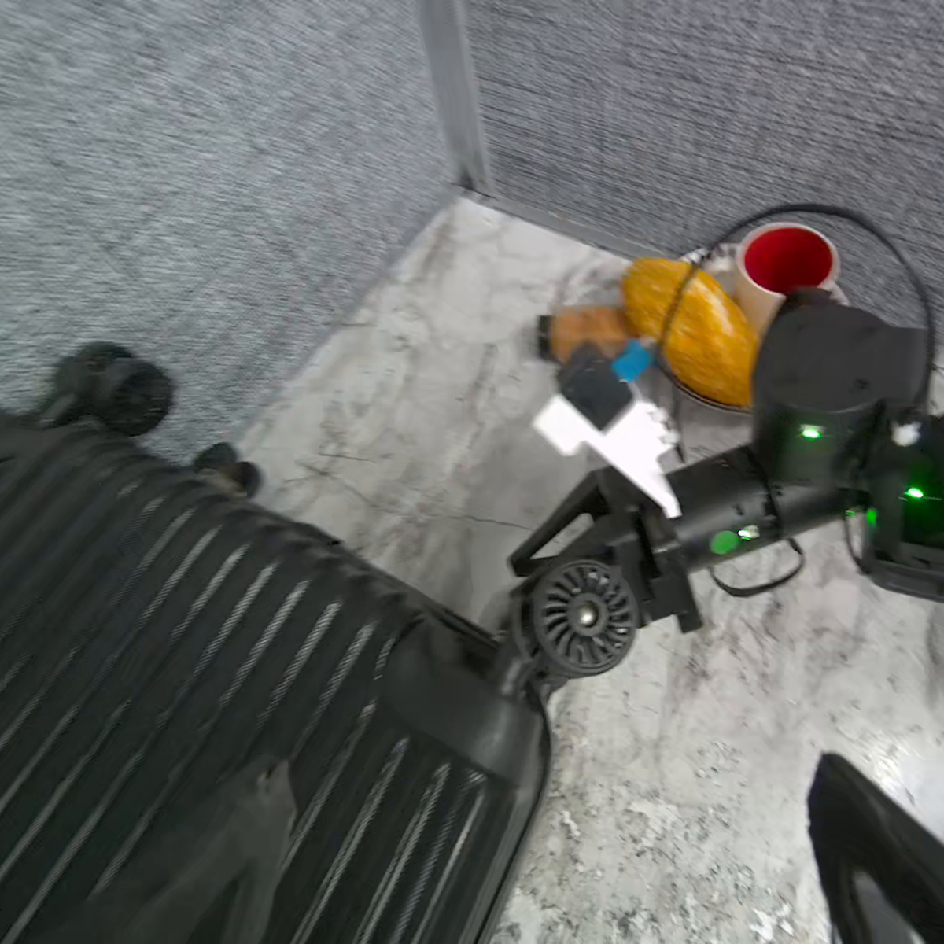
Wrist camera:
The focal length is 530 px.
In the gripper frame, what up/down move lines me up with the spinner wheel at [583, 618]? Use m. down: 0.070 metres
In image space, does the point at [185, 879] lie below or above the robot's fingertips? below
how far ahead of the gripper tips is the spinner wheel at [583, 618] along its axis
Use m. 0.122 metres
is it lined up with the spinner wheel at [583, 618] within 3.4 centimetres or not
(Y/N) N
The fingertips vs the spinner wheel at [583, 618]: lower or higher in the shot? lower
